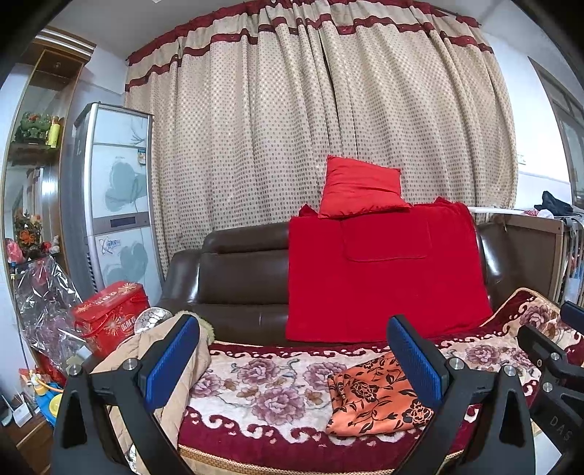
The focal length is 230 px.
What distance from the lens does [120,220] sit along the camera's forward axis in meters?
0.902

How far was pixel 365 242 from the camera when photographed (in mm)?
887

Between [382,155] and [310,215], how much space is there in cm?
50.3

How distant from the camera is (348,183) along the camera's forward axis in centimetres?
101.5

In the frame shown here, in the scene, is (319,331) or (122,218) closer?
(319,331)

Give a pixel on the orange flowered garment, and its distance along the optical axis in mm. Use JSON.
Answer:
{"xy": [376, 396], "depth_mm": 395}

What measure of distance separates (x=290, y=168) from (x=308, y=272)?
1.834 ft

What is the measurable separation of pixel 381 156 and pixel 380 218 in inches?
14.63

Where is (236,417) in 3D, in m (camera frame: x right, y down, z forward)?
(-0.136, 0.411, 0.417)

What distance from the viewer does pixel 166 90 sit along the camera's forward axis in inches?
41.98

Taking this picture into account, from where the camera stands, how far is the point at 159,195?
1.128 metres

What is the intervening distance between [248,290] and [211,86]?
1209 millimetres

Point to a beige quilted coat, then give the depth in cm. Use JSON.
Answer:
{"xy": [193, 372], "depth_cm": 51.9}

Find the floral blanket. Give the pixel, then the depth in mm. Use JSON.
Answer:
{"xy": [255, 384], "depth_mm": 547}

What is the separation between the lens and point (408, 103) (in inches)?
33.00

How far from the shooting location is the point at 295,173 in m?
1.100

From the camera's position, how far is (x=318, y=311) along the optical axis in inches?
31.63

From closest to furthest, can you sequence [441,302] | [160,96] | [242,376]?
[242,376] → [441,302] → [160,96]

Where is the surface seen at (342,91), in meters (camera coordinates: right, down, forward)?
(0.272, -0.855, 0.961)

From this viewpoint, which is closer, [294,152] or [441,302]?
[441,302]
